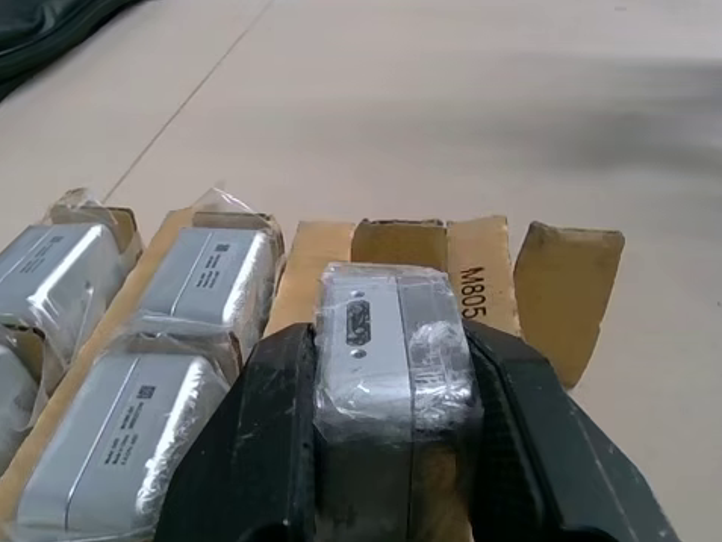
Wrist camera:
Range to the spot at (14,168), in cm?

29.2 centimeters

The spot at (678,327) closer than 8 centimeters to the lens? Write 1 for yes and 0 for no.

0

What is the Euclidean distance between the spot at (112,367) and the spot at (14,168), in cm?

23.0 centimeters

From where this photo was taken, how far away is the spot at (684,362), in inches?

7.0 inches

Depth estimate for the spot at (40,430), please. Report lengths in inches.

4.5 inches

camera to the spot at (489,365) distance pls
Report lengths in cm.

7.8 centimeters

